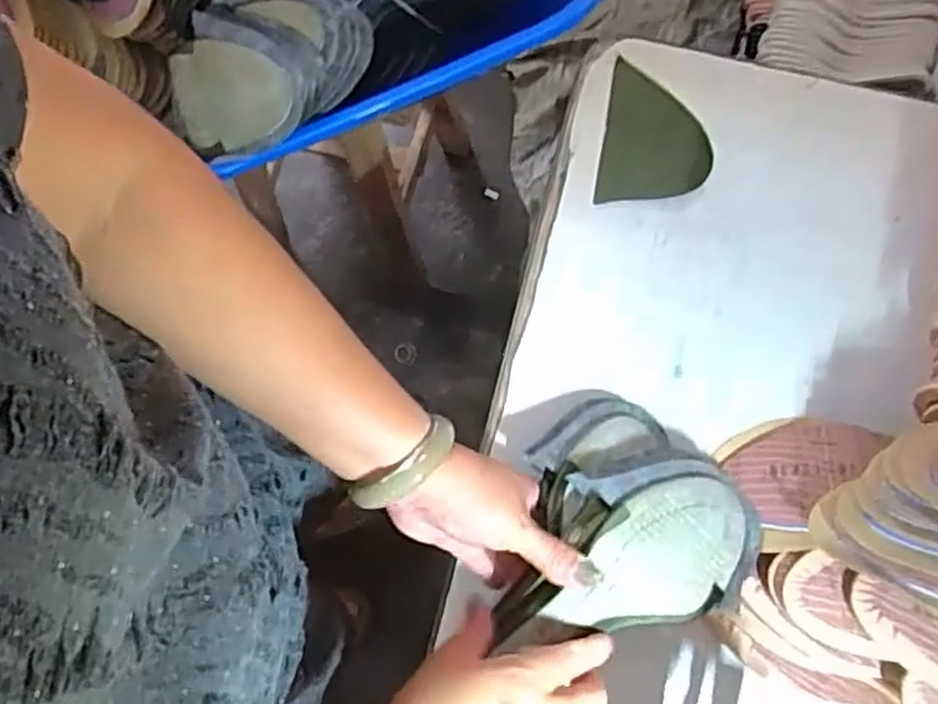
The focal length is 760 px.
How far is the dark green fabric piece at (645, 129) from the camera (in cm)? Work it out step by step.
Edge pixels: (621, 56), (621, 201)
Actual size ≈ 11.3 cm
Size in the image = 201 - 56 = 145 px
Distance from the camera = focal length · actual size / size in the image = 760 · 11.3 / 145 = 59.2 cm
